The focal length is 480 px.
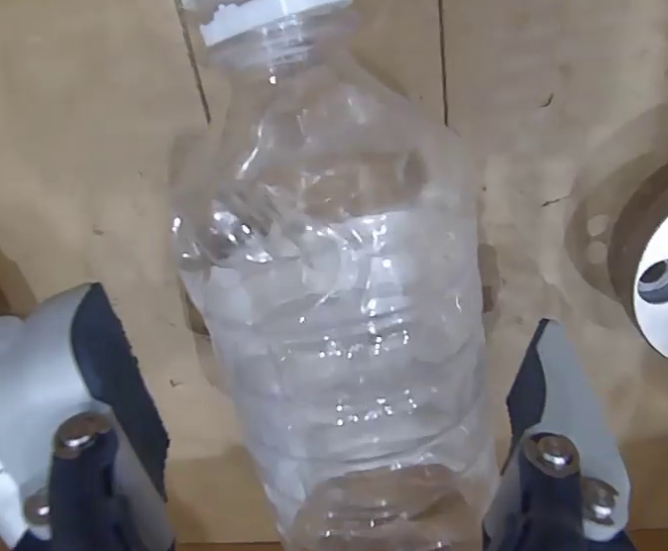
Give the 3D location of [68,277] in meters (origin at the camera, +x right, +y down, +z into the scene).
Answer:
(-0.091, 0.001, 0.159)

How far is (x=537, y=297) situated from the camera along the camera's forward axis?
151 millimetres

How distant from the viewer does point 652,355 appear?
0.506 ft

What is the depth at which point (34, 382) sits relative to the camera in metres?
0.087

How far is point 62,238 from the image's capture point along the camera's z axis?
0.504ft

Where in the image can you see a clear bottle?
(323,234)

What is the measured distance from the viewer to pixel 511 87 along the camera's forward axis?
0.421ft

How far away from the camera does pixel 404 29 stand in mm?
125

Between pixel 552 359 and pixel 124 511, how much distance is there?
9.5 cm

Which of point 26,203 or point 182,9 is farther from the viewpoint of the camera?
point 26,203

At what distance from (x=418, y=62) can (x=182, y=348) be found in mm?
117

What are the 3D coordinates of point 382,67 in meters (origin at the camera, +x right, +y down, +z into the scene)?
(0.013, -0.055, 0.130)

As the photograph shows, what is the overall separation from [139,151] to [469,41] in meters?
0.096

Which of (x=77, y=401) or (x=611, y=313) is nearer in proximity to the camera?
(x=77, y=401)

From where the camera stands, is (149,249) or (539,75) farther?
(149,249)

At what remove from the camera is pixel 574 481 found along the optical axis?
7.9 centimetres

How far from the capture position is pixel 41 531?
7.4 cm

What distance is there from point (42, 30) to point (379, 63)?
9.3cm
